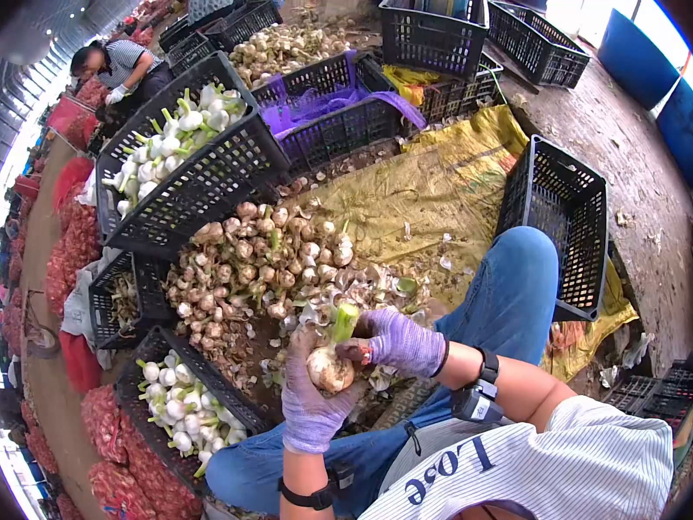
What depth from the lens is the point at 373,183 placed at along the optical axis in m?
0.82

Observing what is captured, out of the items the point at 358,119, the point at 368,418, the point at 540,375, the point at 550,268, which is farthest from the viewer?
the point at 358,119

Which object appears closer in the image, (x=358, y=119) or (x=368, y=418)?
(x=368, y=418)

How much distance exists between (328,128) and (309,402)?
0.69m

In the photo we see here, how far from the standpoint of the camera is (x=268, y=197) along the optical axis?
0.81 m

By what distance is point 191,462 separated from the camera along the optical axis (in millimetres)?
523

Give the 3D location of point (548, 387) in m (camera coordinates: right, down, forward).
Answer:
(0.255, 0.157, 0.233)

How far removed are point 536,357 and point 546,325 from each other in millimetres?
59

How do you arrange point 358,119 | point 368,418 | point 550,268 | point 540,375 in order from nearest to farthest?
point 540,375 → point 550,268 → point 368,418 → point 358,119

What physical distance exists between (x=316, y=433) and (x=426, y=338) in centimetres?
16.7

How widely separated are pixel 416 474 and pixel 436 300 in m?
0.53

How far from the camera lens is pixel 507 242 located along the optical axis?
1.253 ft

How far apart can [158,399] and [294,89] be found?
1.10 meters

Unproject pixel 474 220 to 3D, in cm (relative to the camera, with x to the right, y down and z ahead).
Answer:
(39.8, -12.3, 75.4)

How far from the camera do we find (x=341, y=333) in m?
0.29

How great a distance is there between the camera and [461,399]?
0.23 m

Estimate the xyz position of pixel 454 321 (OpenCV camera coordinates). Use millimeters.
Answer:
(232, 129, 525)

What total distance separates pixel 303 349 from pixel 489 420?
0.764ft

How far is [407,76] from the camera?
2.243ft

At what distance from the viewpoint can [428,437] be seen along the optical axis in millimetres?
324

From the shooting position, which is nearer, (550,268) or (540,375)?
(540,375)

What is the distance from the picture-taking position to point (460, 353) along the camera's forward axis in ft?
0.88

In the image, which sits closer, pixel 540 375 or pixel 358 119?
pixel 540 375
